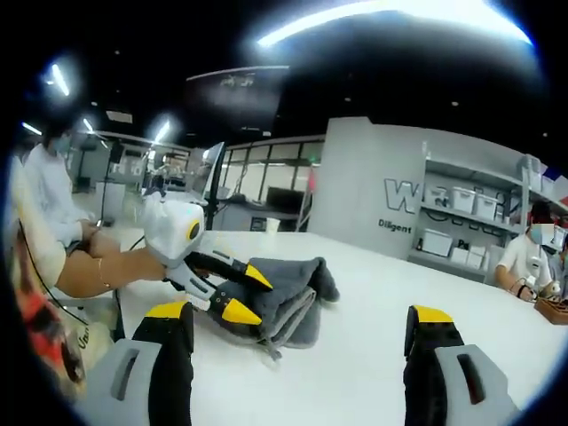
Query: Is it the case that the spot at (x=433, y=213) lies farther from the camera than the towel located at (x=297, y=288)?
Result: yes
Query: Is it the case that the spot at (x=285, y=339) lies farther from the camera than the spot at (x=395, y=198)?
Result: no
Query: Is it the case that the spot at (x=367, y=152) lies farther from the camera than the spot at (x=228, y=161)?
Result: no
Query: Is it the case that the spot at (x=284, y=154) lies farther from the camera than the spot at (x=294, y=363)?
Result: yes
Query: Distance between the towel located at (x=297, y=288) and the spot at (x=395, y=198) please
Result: 2.66 meters
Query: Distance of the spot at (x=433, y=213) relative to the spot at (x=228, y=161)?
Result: 5.78 meters
